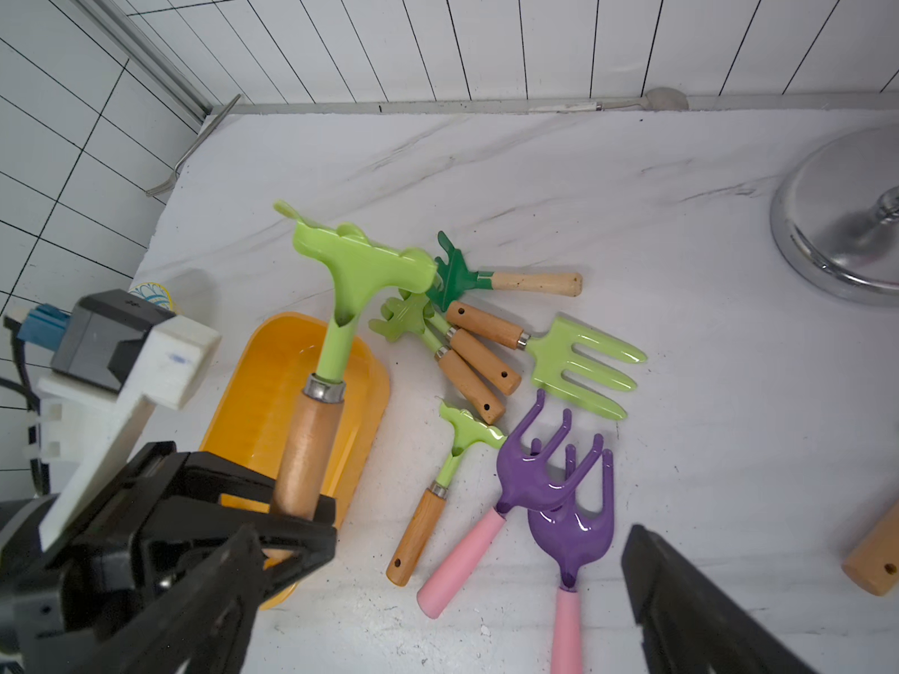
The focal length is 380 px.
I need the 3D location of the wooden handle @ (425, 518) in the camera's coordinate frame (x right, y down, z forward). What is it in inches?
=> (-0.8, 6.1, 13.7)
